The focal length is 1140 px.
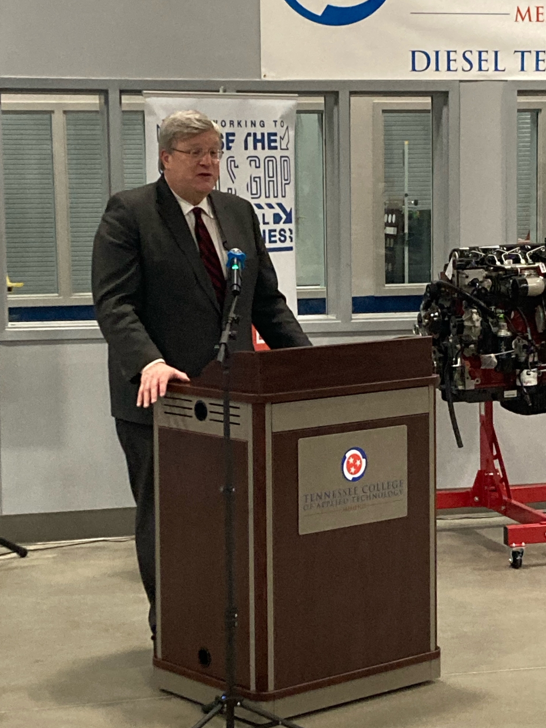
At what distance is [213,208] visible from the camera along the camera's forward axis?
370 centimetres

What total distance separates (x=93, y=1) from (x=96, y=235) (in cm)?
227

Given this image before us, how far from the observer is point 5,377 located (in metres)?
5.59

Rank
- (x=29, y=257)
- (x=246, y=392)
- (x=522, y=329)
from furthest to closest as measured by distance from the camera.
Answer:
(x=29, y=257)
(x=522, y=329)
(x=246, y=392)

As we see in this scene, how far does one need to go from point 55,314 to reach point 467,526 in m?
2.38

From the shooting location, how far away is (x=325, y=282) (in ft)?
19.9

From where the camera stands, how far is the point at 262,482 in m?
3.11

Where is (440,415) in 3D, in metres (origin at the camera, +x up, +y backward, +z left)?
(-0.27, -5.96, -0.88)

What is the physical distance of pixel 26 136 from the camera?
5.84 m

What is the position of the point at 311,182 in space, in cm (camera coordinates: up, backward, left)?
(98, -613, -21)

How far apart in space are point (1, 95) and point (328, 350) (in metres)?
3.21

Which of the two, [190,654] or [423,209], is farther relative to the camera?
[423,209]

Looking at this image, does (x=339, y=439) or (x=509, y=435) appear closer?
(x=339, y=439)

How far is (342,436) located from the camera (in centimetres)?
324

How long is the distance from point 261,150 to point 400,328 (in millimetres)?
1205

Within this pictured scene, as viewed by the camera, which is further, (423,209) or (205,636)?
(423,209)

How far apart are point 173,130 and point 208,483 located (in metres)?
1.10

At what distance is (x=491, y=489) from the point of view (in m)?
5.53

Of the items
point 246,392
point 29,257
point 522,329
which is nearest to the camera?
point 246,392

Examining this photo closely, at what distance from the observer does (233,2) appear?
558 centimetres

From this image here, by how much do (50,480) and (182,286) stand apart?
7.80 ft

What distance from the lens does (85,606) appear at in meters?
4.59

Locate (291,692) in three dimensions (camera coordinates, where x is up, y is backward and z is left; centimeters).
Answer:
(-93, -321, -5)
